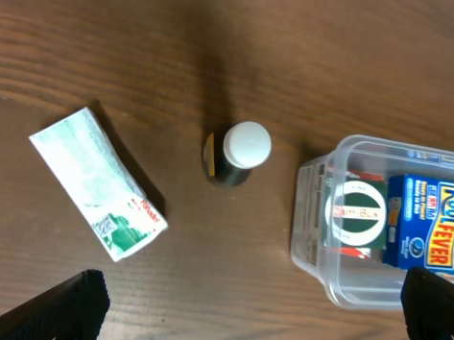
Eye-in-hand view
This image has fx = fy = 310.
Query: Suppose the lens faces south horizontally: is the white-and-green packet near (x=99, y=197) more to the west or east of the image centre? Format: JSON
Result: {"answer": "east"}
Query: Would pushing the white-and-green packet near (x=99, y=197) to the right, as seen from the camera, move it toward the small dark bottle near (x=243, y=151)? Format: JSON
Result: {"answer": "yes"}
